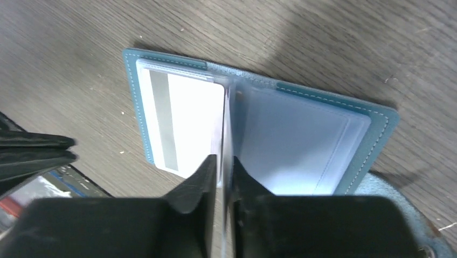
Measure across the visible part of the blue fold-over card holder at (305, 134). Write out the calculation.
Actual size: about 16.5 cm
Edge pixels: (134, 104), (372, 163)
Apparent size = sqrt((372 - 134)^2 + (163 - 104)^2) = 245 px
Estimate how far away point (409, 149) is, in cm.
11.4
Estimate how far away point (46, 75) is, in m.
0.221
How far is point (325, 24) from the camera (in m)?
0.100
